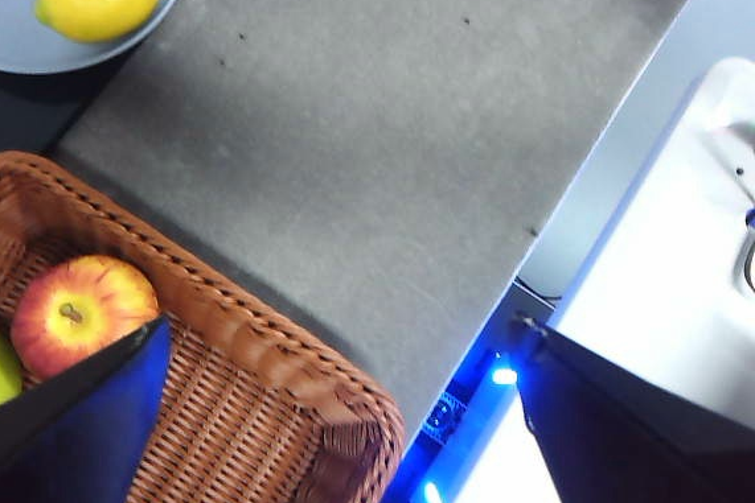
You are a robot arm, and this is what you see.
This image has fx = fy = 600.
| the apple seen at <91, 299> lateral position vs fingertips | Left by 0.133 metres. |
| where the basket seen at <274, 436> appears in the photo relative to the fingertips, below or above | Below. |
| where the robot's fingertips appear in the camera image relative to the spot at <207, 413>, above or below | Above. |
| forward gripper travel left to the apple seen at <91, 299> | 0.170 metres. |
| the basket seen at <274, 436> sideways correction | Left by 0.009 metres. |
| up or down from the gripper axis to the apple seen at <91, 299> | Down. |
